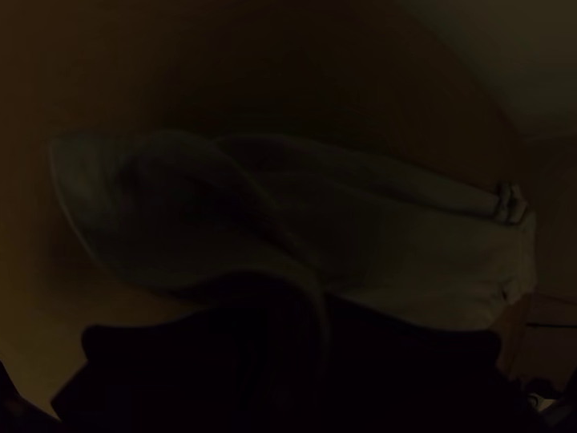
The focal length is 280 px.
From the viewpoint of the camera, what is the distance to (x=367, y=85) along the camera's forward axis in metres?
0.173

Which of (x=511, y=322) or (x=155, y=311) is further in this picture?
(x=511, y=322)

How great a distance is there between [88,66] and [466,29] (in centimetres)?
45.8

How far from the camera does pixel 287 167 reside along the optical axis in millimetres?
118

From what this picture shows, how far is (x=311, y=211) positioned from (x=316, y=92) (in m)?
0.071

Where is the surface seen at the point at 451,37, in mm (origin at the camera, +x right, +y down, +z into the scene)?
(251, -279, 306)

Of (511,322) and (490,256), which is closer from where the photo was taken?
(490,256)

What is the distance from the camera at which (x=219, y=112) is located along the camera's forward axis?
0.116 meters

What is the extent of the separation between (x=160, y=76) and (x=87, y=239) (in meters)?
0.075

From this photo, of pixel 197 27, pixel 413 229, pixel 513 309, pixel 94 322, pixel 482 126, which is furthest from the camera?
pixel 513 309

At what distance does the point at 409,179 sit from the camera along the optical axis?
0.555 ft

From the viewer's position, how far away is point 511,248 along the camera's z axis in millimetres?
253

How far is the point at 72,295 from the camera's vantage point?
3.19 inches

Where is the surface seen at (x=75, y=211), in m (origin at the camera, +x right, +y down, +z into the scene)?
(-0.073, -0.002, 0.074)

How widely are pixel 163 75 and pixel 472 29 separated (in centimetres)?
43.2

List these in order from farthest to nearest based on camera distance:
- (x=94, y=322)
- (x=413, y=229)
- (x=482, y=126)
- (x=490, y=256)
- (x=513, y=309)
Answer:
(x=513, y=309)
(x=482, y=126)
(x=490, y=256)
(x=413, y=229)
(x=94, y=322)

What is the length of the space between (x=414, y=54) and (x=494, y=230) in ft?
0.670

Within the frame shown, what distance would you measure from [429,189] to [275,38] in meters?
0.145

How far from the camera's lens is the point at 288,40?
5.49 inches

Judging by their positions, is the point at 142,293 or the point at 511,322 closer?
the point at 142,293

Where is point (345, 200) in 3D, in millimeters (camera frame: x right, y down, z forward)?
(28, -8, 136)

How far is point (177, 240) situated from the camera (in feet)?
0.301

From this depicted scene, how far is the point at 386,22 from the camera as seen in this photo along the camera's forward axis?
0.207 m
